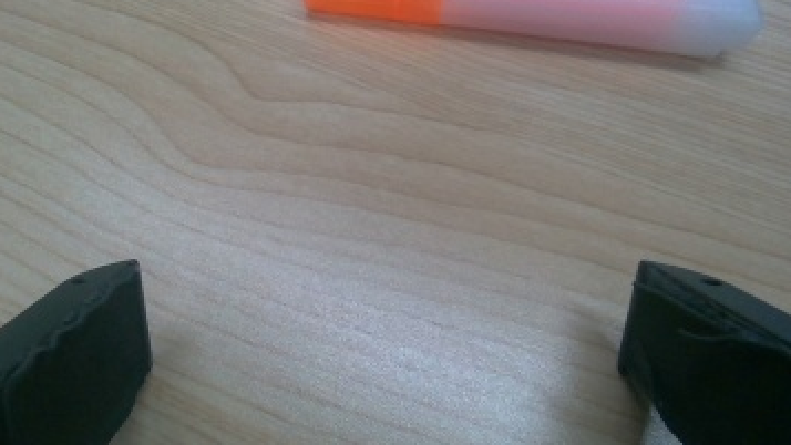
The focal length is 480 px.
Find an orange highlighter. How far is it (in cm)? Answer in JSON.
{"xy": [539, 9], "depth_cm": 12.9}
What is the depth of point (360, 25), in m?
0.14
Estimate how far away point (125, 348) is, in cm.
7.4
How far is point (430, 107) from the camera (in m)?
0.13
